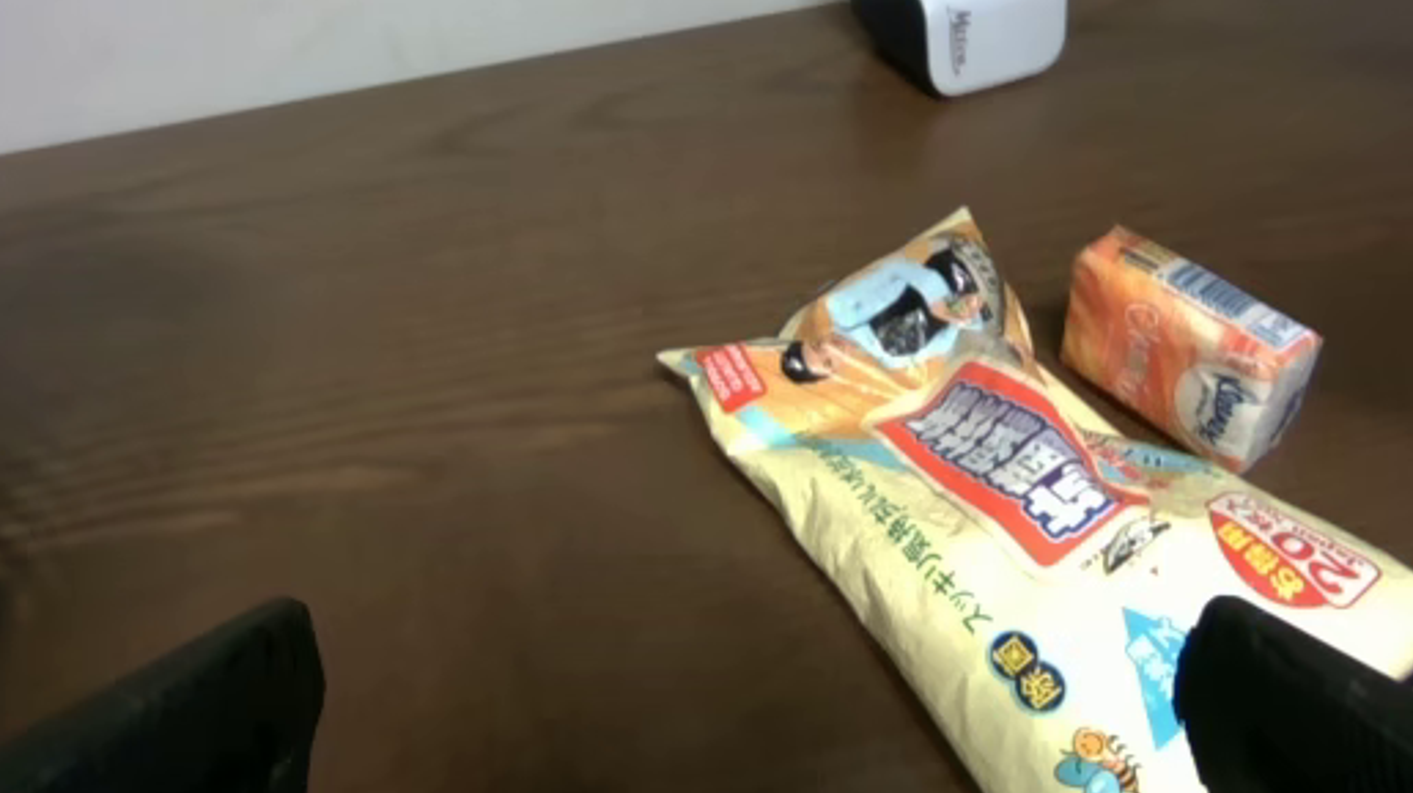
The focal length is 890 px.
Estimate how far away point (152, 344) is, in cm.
38.3
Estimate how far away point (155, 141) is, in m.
0.533
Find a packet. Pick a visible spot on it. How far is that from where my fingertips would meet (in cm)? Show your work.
Where the fingertips would meet: pixel (728, 652), depth ≈ 9.5 cm
Packet: pixel (1178, 344), depth ≈ 27.6 cm
Forward = object depth - fingertip depth = 27.6 - 9.5 = 18.1 cm
Right of the fingertips ≈ 13.8 cm
Down from the fingertips ≈ -3.1 cm
Total distance = √(forward² + right² + down²) = √(18.1² + 13.8² + (-3.1)²) = 23.0 cm
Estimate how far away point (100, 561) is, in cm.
29.6
